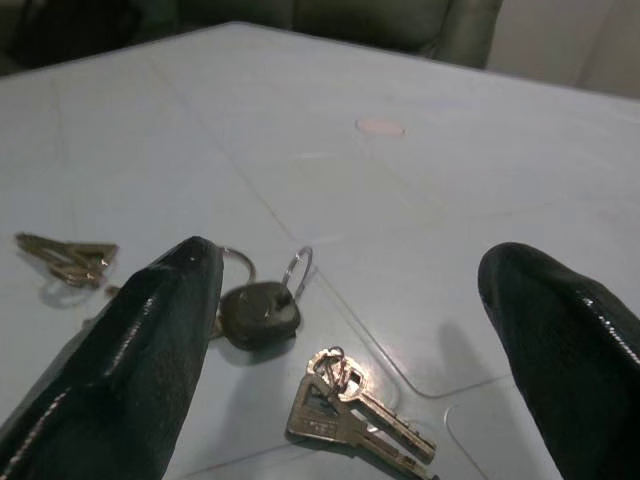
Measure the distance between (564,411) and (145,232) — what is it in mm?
211

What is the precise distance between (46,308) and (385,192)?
214 mm

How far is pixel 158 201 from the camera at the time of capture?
0.254 metres

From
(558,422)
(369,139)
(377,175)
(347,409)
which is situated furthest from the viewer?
(369,139)

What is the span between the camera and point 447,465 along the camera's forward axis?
0.453ft

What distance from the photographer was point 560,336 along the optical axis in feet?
0.235

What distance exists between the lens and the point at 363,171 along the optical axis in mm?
321

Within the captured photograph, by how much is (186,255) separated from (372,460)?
102 millimetres

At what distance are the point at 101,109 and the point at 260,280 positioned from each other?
0.905ft

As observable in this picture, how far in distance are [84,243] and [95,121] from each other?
185 millimetres

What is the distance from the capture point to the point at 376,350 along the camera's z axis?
0.175 metres

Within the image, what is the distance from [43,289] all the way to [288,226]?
0.416 feet

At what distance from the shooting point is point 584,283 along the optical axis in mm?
73

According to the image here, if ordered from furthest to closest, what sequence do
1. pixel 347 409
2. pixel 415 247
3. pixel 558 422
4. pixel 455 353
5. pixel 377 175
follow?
pixel 377 175
pixel 415 247
pixel 455 353
pixel 347 409
pixel 558 422

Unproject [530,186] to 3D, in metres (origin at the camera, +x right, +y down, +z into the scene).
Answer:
(0.171, -0.039, 0.330)

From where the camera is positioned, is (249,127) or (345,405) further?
(249,127)

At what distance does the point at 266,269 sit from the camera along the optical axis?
0.209 meters

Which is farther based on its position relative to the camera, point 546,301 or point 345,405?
point 345,405

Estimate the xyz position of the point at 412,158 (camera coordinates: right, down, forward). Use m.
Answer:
(0.080, -0.066, 0.351)

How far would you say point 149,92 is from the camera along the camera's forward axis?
42.2cm

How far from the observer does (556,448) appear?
7.4 centimetres

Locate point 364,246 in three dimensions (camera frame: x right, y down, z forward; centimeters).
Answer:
(2.6, 0.7, 23.6)

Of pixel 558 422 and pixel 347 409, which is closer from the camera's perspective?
pixel 558 422
